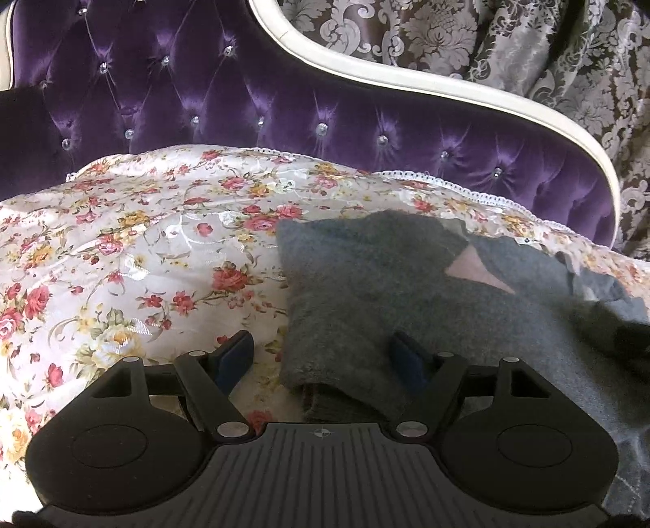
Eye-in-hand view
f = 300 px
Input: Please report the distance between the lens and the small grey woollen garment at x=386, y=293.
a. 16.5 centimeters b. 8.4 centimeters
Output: a.
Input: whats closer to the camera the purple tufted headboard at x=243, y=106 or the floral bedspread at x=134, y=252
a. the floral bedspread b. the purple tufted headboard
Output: a.
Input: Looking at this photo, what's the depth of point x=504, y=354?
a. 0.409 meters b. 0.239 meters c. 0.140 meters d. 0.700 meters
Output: c.
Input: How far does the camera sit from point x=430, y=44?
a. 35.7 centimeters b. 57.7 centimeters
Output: a.
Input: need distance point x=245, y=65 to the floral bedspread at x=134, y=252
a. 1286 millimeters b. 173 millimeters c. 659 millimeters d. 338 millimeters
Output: d.
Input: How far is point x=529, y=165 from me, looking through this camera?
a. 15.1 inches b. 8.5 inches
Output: a.
